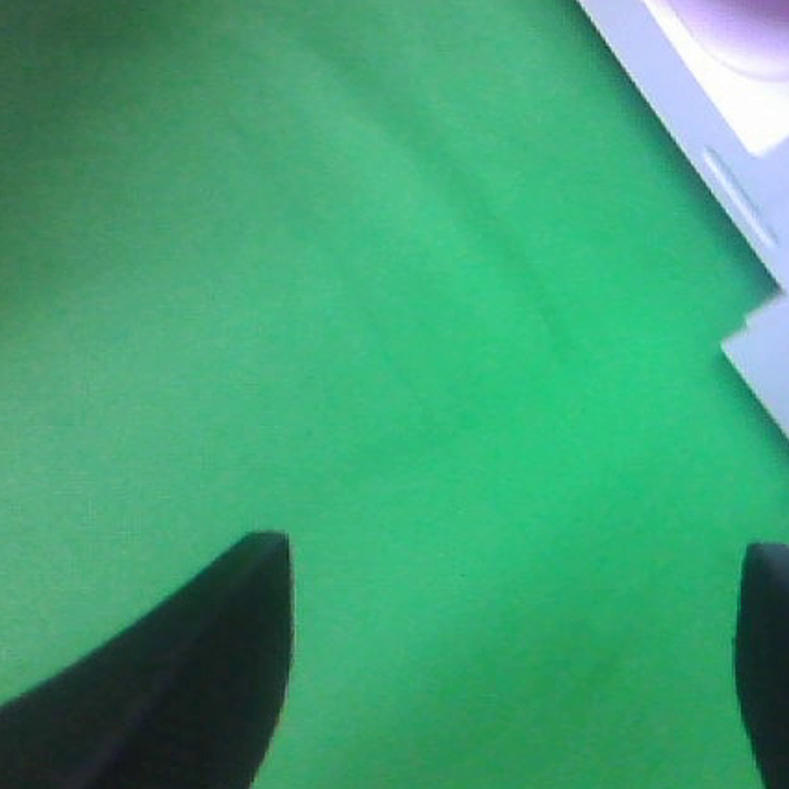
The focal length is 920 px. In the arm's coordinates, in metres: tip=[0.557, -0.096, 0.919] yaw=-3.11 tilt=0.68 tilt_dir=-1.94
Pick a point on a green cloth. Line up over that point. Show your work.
Green cloth: at (326, 247)
Spot straight below the gripper: (347, 601)
Offset right in the picture ~ -0.012 m
Offset up in the picture ~ 0.104 m
Picture right, in the arm's axes = (cos(yaw), sin(yaw)) = (cos(-3.11), sin(-3.11)) = (-1.000, -0.032)
Picture up, in the arm's axes = (-sin(yaw), cos(yaw)) = (0.032, -1.000)
Move = offset right * picture right + offset up * picture up = -0.012 * (-1.000, -0.032) + 0.104 * (0.032, -1.000) = (0.015, -0.104) m
New position = tip + move = (0.557, -0.096) + (0.015, -0.104) = (0.572, -0.200) m
Length of the move = sqrt(0.015**2 + (-0.104)**2) = 0.105 m
Already lined up (within 0.02 m)? 0.105 >= 0.02, so no
